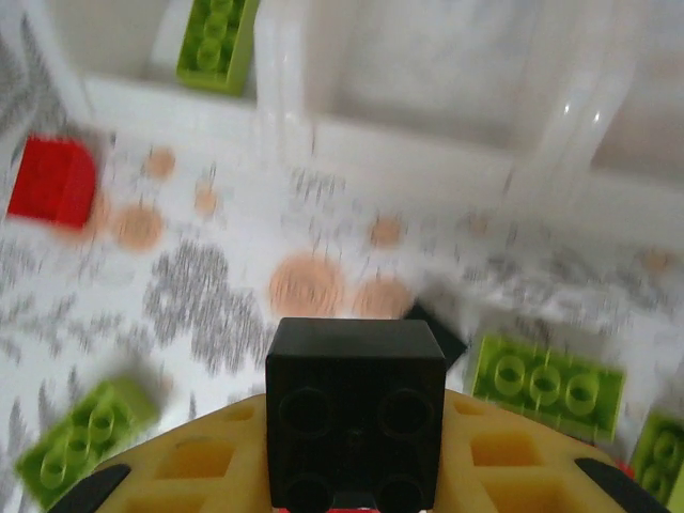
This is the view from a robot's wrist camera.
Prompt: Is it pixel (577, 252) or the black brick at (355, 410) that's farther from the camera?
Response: pixel (577, 252)

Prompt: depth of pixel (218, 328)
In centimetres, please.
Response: 22.8

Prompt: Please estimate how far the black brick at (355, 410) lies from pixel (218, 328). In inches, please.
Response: 6.8

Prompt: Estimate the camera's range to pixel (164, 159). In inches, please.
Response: 9.7

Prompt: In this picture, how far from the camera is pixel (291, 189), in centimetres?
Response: 23.5

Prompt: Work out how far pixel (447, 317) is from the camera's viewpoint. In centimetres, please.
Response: 21.7

